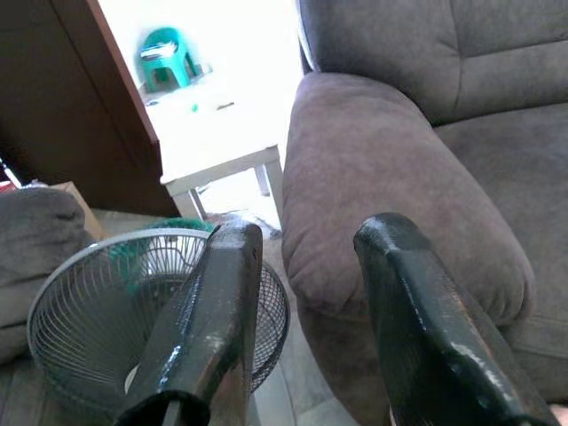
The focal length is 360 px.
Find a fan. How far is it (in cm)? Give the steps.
Location: (95, 312)
Edges: (30, 345), (284, 292)
Size in pixels = sqrt((284 - 30)^2 + (345 - 292)^2) = 259 px
Actual size: about 31.6 cm
Depth = focal length * actual size / size in pixels = 360 * 31.6 / 259 = 43.9 cm
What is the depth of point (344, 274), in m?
0.328
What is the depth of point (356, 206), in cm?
36.3
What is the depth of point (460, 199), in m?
0.381
